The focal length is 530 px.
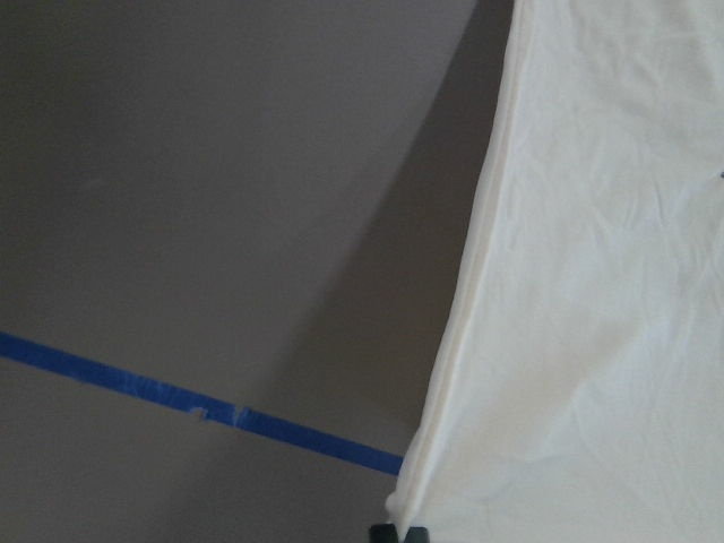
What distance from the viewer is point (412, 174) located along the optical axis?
25.6 cm

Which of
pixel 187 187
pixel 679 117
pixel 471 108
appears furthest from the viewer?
pixel 679 117

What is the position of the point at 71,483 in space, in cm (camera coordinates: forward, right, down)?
(23.0, -12.8, 9.2)

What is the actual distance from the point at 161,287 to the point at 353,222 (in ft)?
0.304

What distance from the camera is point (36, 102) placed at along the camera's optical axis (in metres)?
0.217

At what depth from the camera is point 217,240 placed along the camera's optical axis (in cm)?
24.1

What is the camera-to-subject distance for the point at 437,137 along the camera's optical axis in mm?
256

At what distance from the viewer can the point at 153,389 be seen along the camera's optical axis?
235 mm

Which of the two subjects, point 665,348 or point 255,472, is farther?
point 665,348

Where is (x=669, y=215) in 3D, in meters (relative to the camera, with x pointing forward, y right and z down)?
(0.279, 0.163, -0.031)

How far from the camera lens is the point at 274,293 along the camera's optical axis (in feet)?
0.816

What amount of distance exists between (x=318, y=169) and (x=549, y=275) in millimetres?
124

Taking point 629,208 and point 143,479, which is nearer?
point 143,479

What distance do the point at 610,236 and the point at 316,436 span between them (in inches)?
7.04

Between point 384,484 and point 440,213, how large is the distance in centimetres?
13.8

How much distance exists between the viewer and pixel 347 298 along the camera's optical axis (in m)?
0.255

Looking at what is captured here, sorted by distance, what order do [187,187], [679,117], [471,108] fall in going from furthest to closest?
[679,117] → [471,108] → [187,187]

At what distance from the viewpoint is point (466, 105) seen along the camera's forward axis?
10.11 inches

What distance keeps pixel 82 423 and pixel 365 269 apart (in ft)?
0.472

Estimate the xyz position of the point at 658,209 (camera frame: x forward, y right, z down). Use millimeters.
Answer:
(277, 156, -34)

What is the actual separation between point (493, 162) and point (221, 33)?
0.140 metres

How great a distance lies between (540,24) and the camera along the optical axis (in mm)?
261

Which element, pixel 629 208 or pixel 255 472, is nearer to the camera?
pixel 255 472
